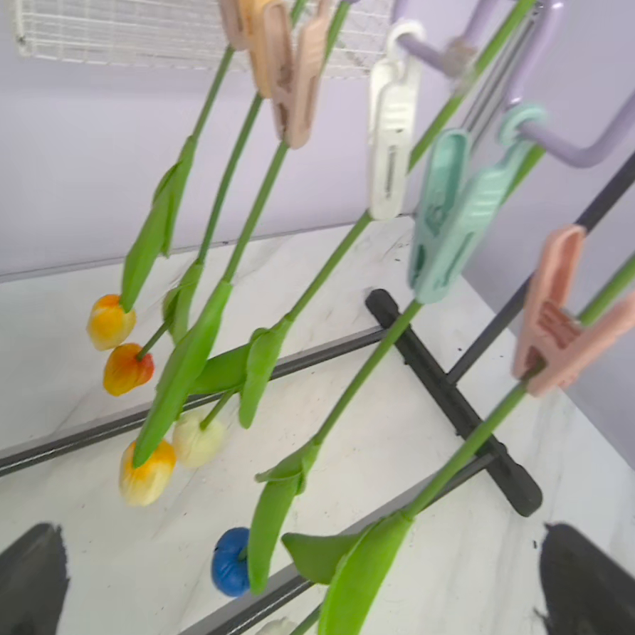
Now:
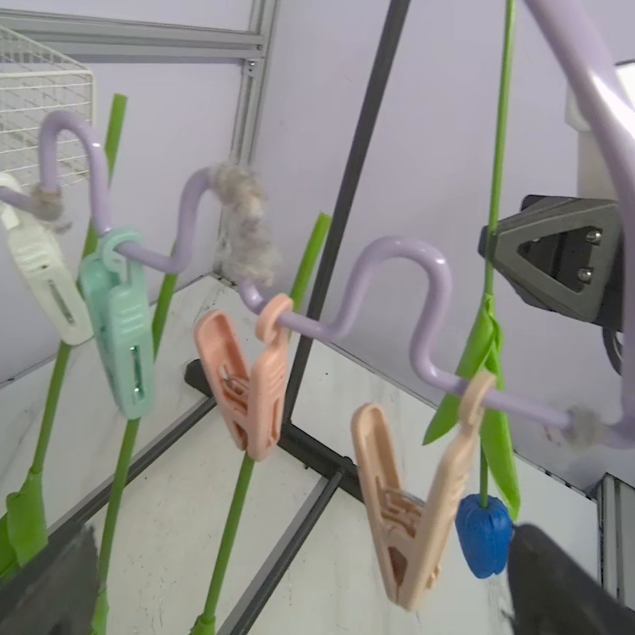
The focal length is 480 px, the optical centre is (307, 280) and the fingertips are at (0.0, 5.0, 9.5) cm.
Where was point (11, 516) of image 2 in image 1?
[253, 346]
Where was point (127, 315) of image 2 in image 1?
[485, 197]
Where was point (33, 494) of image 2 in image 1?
[278, 336]
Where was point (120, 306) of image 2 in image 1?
[484, 186]
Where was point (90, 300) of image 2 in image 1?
[433, 175]
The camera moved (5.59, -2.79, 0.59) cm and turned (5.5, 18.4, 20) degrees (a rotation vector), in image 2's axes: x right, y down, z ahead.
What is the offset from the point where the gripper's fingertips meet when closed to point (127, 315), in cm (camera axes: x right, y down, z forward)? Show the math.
Same point in image 1: (485, 197)
Lens distortion: small
Corrected for the turn = (485, 197) rotated by (-5.5, -18.4, -20) degrees = (297, 220)
Disparity in x = 297 - 127 = 170 px
Pixels from centre = 297 - 307 = -10 px
Depth = (focal length * move right - pixels from centre * move ahead) / disparity = (480 * 5.59 - (-10) * 0.59) / 170 = (2683.2 - (-5.9)) / 170 = 2689.1 / 170 = 15.8 cm
Right of the camera = (x - centre x) * depth / focal length = (127 - 307) * 15.8 / 480 = -5.9 cm
Down from the camera = (y - centre y) * depth / focal length = (315 - 280) * 15.8 / 480 = 1.2 cm
From the fingertips = (right, down, depth) - fingertips = (-5.9, 1.2, 15.8) - (0.0, 5.0, 9.5) = (-5.9, -3.8, 6.3) cm
Between the fingers? no
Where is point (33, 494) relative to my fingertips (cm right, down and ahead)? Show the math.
Same point in image 1: (278, 336)
Lens distortion: small
Corrected for the turn = (278, 336) rotated by (-5.5, -18.4, -20) degrees = (148, 424)
Disparity in x = 148 - 33 = 115 px
Pixels from centre = 148 - 307 = -159 px
Depth = (focal length * move right - pixels from centre * move ahead) / disparity = (480 * 5.59 - (-159) * 0.59) / 115 = (2683.2 - (-93.81)) / 115 = 2777.01 / 115 = 24.1 cm
Right of the camera ≈ -13.8 cm
Down from the camera ≈ 10.1 cm
From the fingertips = (right, down, depth) - fingertips = (-13.8, 10.1, 24.1) - (0.0, 5.0, 9.5) = (-13.8, 5.1, 14.6) cm
Between the fingers? no
